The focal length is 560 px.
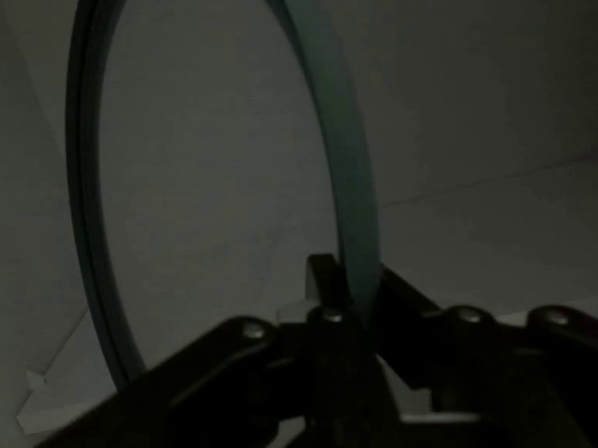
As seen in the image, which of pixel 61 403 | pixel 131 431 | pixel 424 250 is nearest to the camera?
pixel 131 431

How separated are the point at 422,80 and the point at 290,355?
439mm

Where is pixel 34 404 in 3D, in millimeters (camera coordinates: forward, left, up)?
(398, 196, -134)

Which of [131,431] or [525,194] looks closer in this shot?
[131,431]

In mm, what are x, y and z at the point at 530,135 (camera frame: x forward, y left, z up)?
(535, -209, 80)

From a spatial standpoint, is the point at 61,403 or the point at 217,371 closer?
the point at 217,371

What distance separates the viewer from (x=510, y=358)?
109 mm

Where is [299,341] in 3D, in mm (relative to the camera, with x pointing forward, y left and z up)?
(122, 0, -26)

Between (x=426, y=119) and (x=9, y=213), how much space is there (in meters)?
0.371

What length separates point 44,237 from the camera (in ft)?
1.584

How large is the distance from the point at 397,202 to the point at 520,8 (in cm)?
19.4

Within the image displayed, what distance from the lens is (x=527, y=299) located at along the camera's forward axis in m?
0.381

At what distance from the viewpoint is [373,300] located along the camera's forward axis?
150mm

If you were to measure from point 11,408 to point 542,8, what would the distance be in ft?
1.731

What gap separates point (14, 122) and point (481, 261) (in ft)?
1.326

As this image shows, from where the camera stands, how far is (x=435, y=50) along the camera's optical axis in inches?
19.97

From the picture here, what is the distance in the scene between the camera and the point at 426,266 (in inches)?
17.61

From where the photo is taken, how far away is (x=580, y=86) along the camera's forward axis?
1.704 feet

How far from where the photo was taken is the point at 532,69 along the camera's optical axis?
1.684 feet

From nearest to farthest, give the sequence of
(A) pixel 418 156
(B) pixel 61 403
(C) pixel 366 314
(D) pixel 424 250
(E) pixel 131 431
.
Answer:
(E) pixel 131 431
(C) pixel 366 314
(B) pixel 61 403
(D) pixel 424 250
(A) pixel 418 156

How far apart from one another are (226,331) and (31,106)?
18.82 inches

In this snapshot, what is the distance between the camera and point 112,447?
3.31 inches

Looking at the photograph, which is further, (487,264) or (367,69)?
(367,69)
